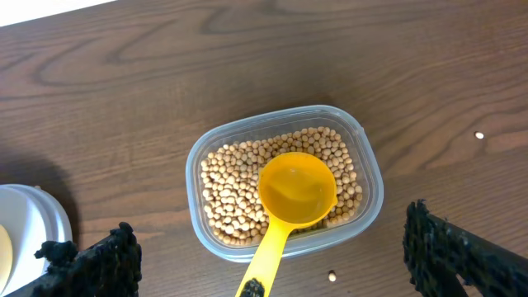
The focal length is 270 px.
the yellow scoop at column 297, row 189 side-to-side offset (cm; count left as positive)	-3.0
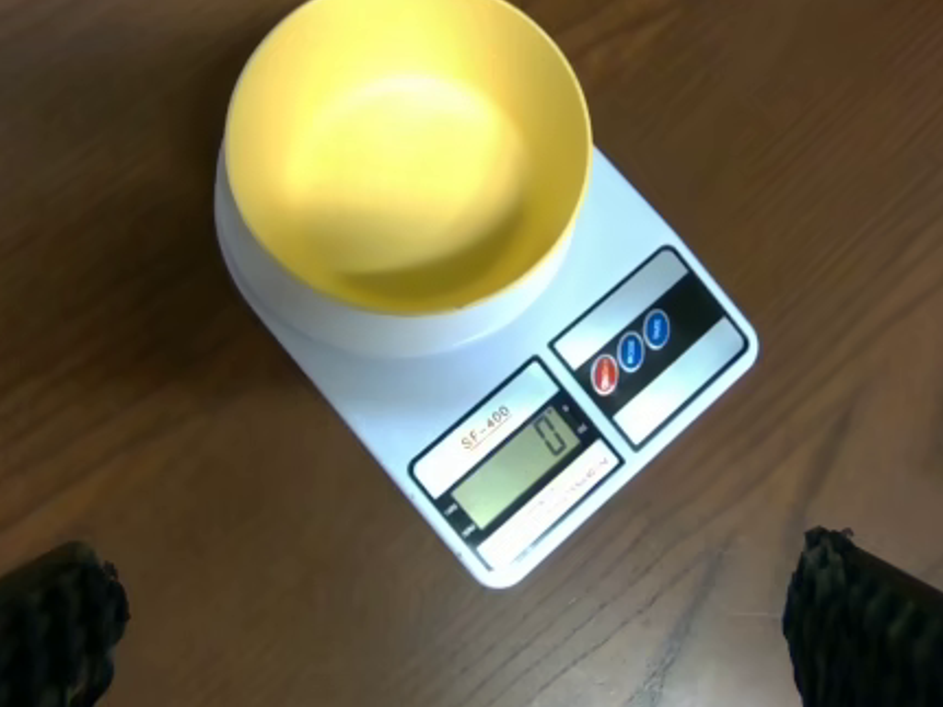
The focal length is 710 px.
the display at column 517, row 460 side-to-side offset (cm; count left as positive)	-2.3
